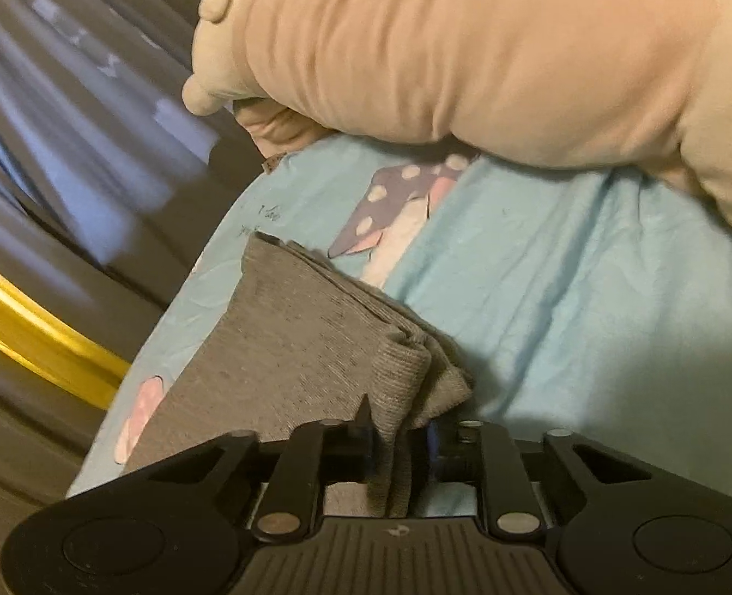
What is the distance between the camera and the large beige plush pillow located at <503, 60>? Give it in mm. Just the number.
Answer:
147
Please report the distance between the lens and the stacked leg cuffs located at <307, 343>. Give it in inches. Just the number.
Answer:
7.7
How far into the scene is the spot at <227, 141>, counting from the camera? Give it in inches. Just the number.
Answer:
46.0
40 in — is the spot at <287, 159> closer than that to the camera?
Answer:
yes
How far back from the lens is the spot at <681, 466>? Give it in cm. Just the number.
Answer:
8.7
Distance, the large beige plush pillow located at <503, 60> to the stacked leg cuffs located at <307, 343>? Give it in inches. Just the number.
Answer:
6.3
